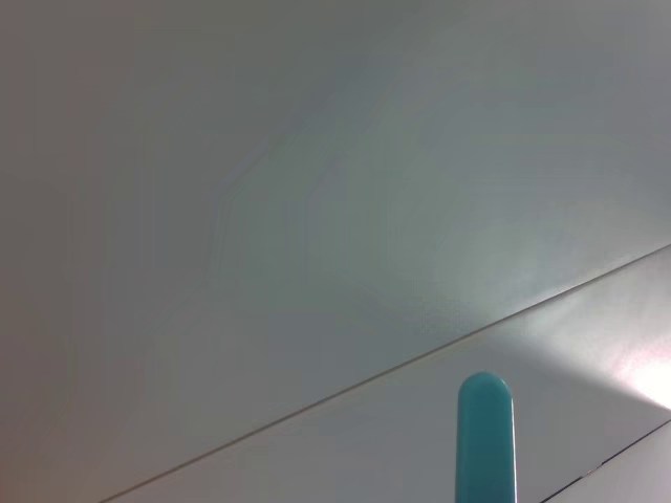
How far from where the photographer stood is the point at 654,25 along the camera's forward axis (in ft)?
1.748

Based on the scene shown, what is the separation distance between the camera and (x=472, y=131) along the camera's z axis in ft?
1.619

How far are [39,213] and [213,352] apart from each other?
0.167 metres

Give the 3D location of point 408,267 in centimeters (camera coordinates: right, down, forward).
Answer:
(6.7, 1.1, 53.5)

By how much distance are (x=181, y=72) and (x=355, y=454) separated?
0.415 meters

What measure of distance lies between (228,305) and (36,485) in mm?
185

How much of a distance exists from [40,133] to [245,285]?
173 mm

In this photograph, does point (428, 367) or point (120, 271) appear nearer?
point (120, 271)

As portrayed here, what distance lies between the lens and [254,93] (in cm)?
39.1

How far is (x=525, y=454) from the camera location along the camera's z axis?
811 mm

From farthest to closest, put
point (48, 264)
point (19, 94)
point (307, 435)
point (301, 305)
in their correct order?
point (307, 435) → point (301, 305) → point (48, 264) → point (19, 94)

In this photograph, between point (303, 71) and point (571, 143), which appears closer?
point (303, 71)

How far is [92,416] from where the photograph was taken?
0.450m

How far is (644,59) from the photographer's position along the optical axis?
0.547 m

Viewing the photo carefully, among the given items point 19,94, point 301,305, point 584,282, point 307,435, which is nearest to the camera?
point 19,94

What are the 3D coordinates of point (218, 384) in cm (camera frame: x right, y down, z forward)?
(-8.5, 10.0, 49.3)

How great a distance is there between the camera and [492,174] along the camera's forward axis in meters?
0.527

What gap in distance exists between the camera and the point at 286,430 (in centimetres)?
56.0

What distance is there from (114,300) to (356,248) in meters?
0.183

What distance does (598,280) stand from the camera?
68.6 centimetres

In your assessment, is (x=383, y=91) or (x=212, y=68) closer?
(x=212, y=68)

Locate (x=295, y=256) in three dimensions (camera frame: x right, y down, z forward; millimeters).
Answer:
(-25, 1, 468)

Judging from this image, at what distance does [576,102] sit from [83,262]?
402 mm
